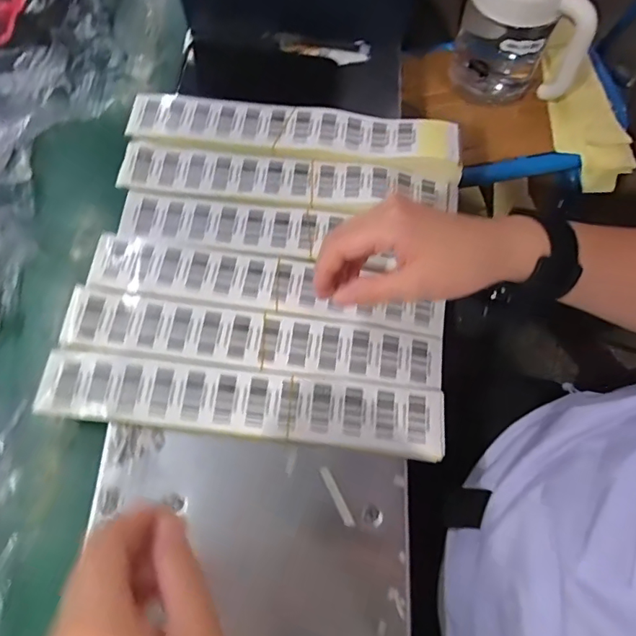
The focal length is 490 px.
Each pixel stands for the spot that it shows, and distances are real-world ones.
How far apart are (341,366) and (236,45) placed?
0.392 meters

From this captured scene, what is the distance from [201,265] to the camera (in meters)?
0.442

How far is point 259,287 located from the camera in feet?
1.430

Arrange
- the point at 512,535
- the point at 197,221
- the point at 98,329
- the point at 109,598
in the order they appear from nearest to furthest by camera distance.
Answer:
the point at 109,598
the point at 512,535
the point at 98,329
the point at 197,221

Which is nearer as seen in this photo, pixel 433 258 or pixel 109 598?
pixel 109 598

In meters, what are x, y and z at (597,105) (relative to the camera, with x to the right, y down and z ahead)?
(0.321, -0.244, 0.564)

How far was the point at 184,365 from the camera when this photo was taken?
0.399 meters

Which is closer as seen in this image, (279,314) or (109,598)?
(109,598)

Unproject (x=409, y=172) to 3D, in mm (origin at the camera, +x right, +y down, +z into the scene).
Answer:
(90, -142, 480)

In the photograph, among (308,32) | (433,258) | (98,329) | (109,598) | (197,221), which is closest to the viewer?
(109,598)

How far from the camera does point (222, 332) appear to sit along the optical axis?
41.5 centimetres

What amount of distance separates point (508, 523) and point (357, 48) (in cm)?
49.6

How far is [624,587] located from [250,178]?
42.0cm

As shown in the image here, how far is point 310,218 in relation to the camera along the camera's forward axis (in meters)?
0.466

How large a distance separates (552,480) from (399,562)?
0.419 ft

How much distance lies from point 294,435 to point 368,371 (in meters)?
0.080

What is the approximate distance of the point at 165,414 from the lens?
1.259ft

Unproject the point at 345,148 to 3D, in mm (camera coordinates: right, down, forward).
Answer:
(27, -163, 474)

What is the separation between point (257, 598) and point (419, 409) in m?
0.183

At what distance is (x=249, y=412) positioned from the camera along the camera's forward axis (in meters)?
0.388

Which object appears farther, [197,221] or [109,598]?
[197,221]

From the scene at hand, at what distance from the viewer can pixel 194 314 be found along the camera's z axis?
41.9 cm

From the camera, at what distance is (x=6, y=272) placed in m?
0.458
